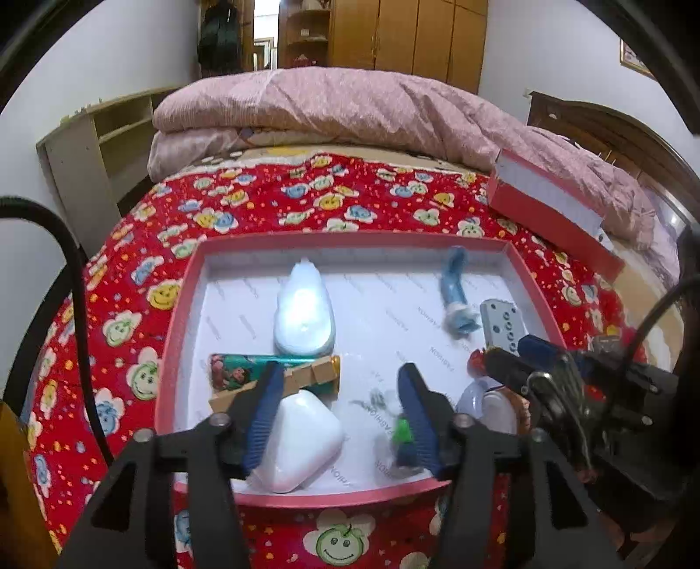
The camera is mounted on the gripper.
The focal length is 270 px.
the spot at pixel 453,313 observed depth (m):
0.19
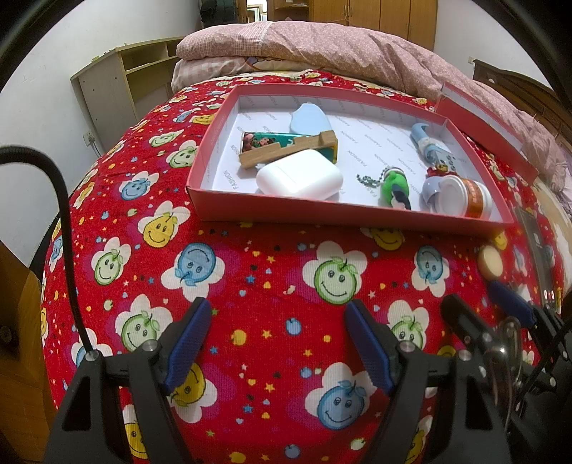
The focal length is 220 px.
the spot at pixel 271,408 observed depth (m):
0.09
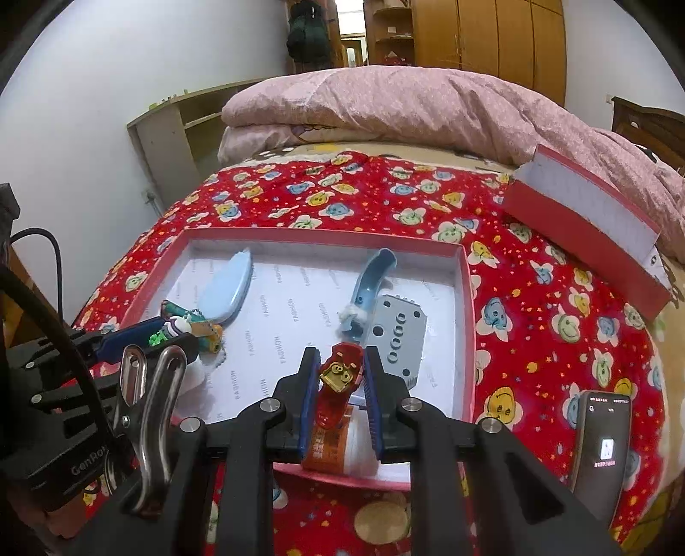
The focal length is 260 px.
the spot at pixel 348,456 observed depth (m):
0.11
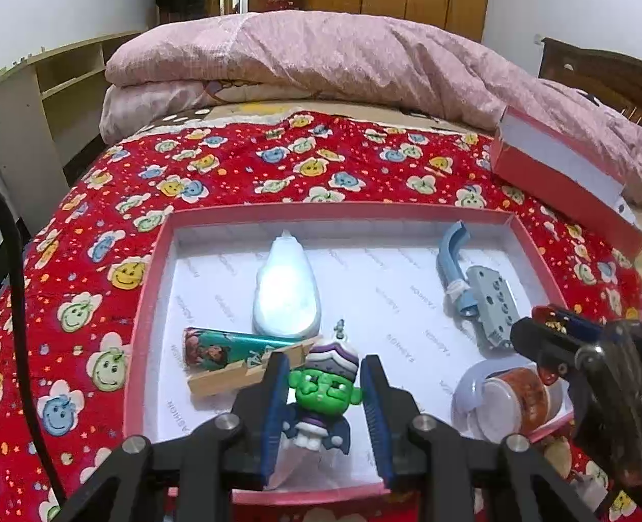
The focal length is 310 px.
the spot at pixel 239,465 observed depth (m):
0.06
